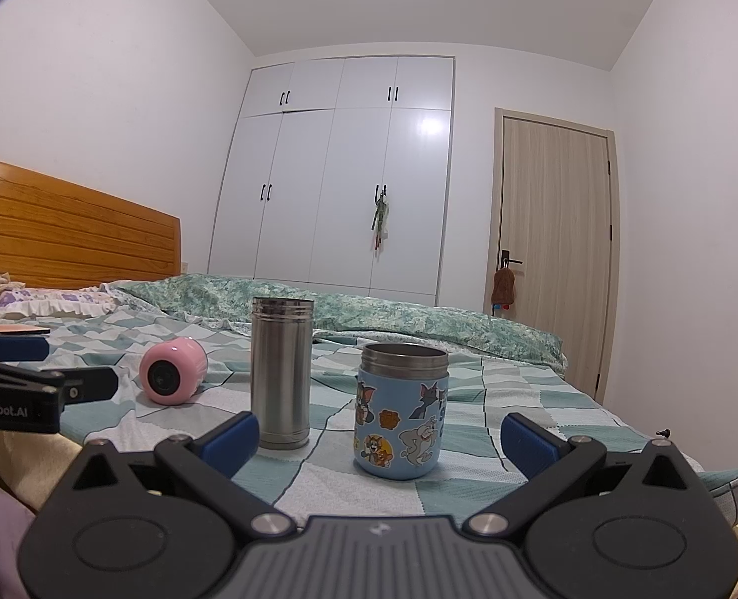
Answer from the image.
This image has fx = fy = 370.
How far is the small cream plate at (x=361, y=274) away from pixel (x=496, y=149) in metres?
not found
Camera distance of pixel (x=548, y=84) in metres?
2.23 meters
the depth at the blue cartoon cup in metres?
0.29 meters
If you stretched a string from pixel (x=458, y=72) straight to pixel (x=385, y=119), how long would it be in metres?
0.70 meters
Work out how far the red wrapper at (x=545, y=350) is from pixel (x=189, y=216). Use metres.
no red wrapper in view
